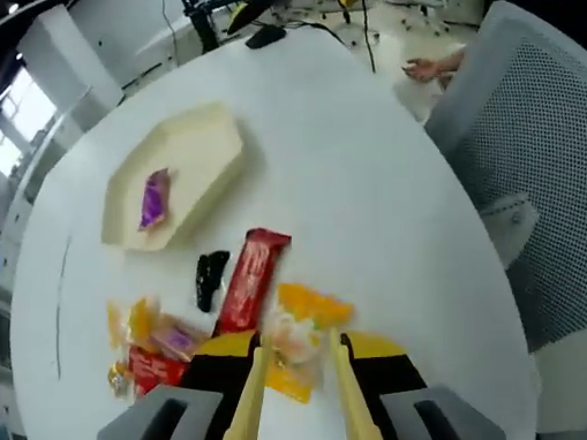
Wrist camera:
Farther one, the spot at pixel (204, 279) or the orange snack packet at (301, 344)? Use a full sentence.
Seen from the camera, of the spot at pixel (204, 279) and the orange snack packet at (301, 344) the further one is the spot at pixel (204, 279).
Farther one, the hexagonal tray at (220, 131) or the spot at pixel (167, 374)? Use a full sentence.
Seen from the camera, of the hexagonal tray at (220, 131) and the spot at pixel (167, 374) the further one is the hexagonal tray at (220, 131).
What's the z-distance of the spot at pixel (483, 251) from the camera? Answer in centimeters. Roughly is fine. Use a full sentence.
From the viewpoint of this photo, the spot at pixel (483, 251) is 14 centimeters away.
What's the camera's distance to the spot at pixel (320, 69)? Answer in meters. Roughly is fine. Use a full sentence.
The distance from the camera to the spot at pixel (320, 69) is 0.31 meters.
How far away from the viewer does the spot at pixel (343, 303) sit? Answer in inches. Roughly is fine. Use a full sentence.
The estimated depth of the spot at pixel (343, 303) from the camera is 6 inches.
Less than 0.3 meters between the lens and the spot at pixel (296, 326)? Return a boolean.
True
